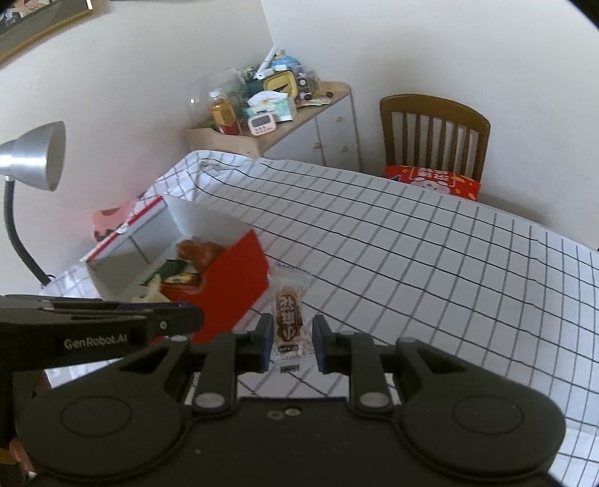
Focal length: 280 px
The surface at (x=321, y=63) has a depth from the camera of ninety-nine centimetres.
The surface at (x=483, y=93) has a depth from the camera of sixty-nine centimetres.
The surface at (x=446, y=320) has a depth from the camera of thirty-two centimetres.
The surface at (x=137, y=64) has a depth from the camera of sixty-two centimetres.
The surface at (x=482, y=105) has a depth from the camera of seventy-three centimetres.
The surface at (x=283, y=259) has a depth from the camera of forty-six centimetres.
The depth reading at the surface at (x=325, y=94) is ninety-eight centimetres.
